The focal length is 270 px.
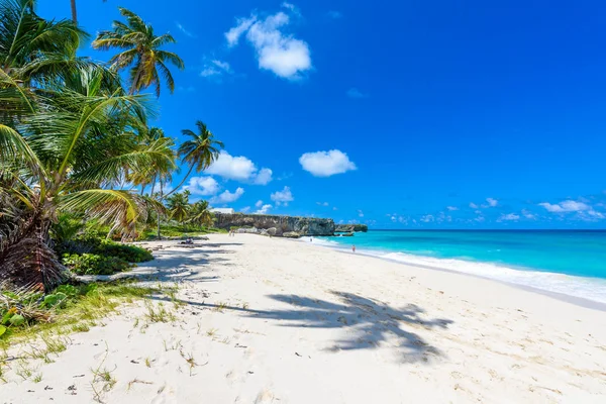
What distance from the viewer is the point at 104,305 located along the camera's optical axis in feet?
13.7

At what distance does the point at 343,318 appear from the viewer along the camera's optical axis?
5.09 m

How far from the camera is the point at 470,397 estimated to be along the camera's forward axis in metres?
3.10

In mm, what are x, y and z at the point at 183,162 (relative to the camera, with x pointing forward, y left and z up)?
(28297, 12496, 4165)

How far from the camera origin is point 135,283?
6027 millimetres

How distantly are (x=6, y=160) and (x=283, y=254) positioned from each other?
12.6 metres

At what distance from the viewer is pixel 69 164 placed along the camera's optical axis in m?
5.99

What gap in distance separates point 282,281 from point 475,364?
505 cm

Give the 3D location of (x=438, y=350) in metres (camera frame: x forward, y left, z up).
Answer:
(4.25, -2.13, -2.34)

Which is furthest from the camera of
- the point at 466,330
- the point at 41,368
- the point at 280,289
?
the point at 280,289

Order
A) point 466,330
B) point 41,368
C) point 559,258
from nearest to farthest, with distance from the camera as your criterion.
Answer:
1. point 41,368
2. point 466,330
3. point 559,258

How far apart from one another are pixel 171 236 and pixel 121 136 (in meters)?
24.5

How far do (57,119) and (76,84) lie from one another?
2113mm

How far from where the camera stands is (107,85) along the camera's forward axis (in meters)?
9.12

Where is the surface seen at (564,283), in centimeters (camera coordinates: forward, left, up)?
(1302, -1255, -391)

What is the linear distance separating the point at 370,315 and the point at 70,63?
33.1 ft

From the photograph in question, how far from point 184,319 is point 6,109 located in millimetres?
5487

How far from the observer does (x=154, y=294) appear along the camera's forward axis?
5160 mm

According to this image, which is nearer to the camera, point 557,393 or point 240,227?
point 557,393

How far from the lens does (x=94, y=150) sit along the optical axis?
6.37 m

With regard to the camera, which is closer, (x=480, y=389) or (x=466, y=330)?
(x=480, y=389)

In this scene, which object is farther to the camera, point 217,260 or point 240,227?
point 240,227

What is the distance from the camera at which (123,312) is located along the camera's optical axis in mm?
4027
